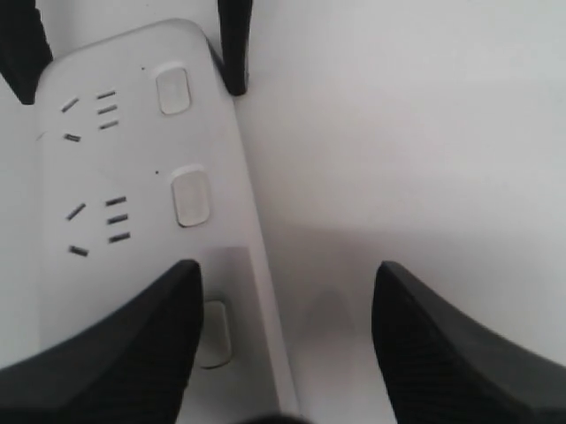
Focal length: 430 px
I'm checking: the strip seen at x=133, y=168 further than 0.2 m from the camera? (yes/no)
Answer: no
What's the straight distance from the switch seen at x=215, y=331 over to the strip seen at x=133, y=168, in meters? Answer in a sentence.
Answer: The switch seen at x=215, y=331 and the strip seen at x=133, y=168 are 0.060 m apart.
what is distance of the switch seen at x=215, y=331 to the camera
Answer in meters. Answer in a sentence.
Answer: The camera is separated from the switch seen at x=215, y=331 by 0.124 m.
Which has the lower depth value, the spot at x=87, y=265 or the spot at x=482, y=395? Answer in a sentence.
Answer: In the comparison between the spot at x=87, y=265 and the spot at x=482, y=395, the closer to the camera is the spot at x=482, y=395.
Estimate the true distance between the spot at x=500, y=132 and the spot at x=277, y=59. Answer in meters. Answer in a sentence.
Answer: The distance of the spot at x=500, y=132 from the spot at x=277, y=59 is about 0.090 m.
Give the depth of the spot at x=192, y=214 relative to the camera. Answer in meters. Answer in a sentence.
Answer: From the lens, the spot at x=192, y=214 is about 0.137 m away.
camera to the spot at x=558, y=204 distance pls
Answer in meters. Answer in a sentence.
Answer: The depth of the spot at x=558, y=204 is 0.146 m.
